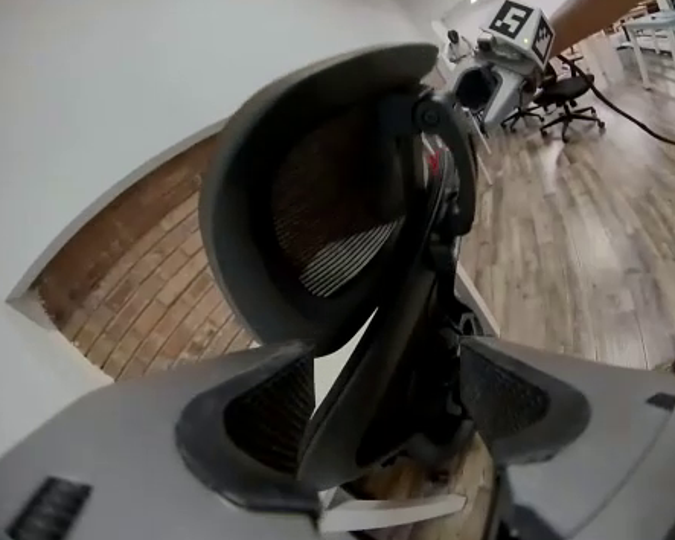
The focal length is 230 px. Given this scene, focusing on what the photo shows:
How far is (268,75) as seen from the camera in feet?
3.007

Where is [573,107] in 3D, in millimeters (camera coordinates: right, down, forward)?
(2275, -1531, 1125)

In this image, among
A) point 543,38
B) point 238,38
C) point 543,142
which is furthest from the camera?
point 543,142

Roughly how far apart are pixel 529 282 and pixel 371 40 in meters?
2.517

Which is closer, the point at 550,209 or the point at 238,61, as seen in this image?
the point at 238,61

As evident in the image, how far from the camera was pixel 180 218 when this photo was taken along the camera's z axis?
2.558 feet

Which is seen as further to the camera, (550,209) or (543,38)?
(550,209)

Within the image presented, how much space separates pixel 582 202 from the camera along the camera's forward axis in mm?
888

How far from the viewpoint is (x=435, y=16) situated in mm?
2396

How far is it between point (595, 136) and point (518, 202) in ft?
3.531

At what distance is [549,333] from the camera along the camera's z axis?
2.483 feet

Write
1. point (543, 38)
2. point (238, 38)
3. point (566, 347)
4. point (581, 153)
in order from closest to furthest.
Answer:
point (543, 38) < point (566, 347) < point (238, 38) < point (581, 153)

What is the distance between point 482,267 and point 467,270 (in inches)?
4.30

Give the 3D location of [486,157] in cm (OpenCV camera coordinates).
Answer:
(172.6, -128.7, 209.2)

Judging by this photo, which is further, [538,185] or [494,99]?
[538,185]

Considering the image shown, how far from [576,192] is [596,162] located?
413 mm

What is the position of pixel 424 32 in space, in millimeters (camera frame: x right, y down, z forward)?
(1428, -4475, 2709)

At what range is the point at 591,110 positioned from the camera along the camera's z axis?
3.372 feet

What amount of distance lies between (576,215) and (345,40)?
86.03 inches

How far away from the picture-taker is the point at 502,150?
76.96 inches

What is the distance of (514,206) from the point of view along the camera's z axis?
1.360 m

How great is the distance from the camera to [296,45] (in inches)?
40.23

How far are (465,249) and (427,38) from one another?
4.479 meters
